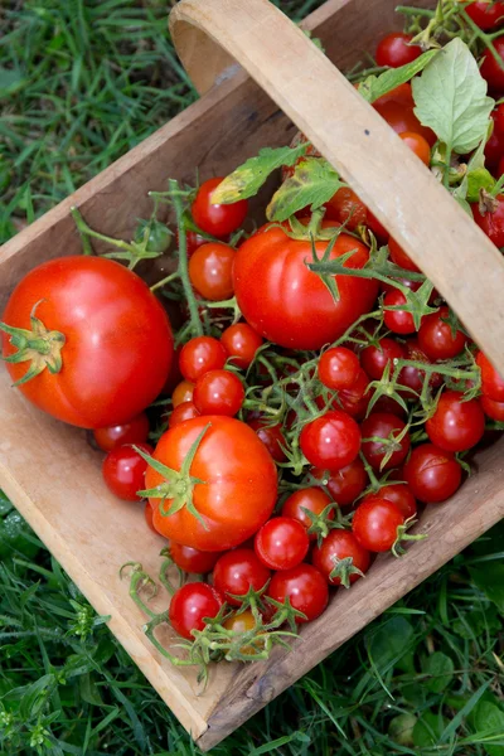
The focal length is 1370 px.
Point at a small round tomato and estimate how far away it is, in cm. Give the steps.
Position in the image: (330, 440)
Edge pixels: (305, 456), (357, 425)
Span in the image = sqrt((357 - 305)^2 + (456 - 425)^2) = 61 px
Actual span ≈ 2.9 cm
Depth = focal length * actual span / span in the image = 1370 * 2.9 / 61 = 65.1 cm
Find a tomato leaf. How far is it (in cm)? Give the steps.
Position in the image: (454, 98)
Edge pixels: (446, 45), (463, 154)
Span in the image = sqrt((463 - 446)^2 + (154 - 45)^2) = 110 px
Actual span ≈ 5.4 cm
Depth = focal length * actual span / span in the image = 1370 * 5.4 / 110 = 67.3 cm
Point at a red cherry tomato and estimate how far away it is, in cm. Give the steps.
Position in the image: (217, 212)
Edge pixels: (197, 194), (236, 229)
Span in the image = sqrt((236 - 197)^2 + (229 - 194)^2) = 52 px
Actual span ≈ 2.8 cm
Depth = focal length * actual span / span in the image = 1370 * 2.8 / 52 = 73.8 cm
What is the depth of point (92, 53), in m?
0.934
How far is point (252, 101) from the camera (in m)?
0.759
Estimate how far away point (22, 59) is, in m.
0.938
